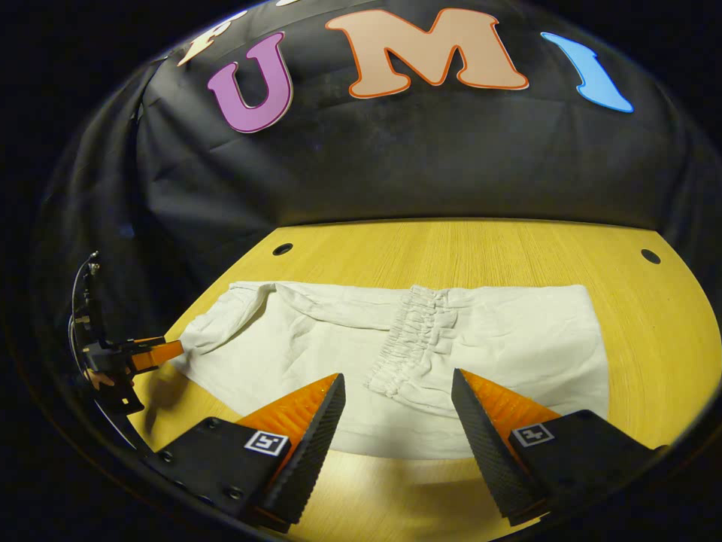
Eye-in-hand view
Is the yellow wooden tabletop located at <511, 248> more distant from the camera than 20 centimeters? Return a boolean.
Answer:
True
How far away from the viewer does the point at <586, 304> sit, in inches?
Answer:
Approx. 7.8 inches
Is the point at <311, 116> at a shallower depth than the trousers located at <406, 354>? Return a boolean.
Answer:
False
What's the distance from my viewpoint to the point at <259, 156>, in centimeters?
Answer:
Approx. 49.5 centimeters
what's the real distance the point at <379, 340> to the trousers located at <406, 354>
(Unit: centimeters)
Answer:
Approx. 6.2 centimeters
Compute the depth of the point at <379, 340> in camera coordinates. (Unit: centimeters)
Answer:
Approx. 29.2 centimeters
